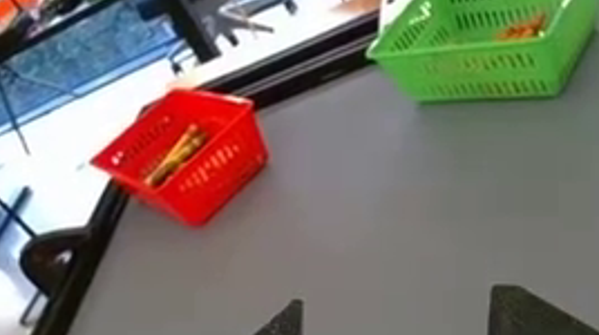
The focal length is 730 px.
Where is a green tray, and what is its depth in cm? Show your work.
Position in the image: (445, 56)
Edges: (379, 38), (595, 20)
Size in the image = √((595 - 379)² + (38 - 20)²) = 217 px
Physical size ≈ 16.1 cm
Distance = focal length × physical size / size in the image = 730 × 16.1 / 217 = 54.2 cm
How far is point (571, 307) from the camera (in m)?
0.368
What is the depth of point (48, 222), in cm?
290.8
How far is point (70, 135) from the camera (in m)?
3.514
